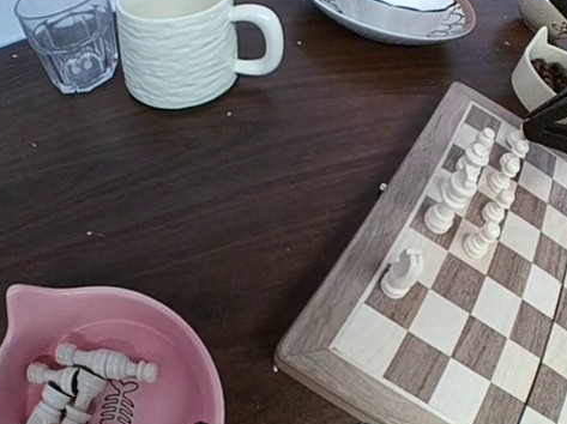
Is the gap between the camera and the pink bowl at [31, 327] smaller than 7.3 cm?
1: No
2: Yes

1

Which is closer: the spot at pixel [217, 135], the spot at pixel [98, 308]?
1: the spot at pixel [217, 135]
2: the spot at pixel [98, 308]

2

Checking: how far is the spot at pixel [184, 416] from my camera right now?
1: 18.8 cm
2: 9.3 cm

1

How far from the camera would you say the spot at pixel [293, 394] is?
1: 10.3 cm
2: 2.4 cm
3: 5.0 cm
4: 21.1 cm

4

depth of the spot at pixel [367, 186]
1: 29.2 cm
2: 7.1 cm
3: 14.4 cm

1

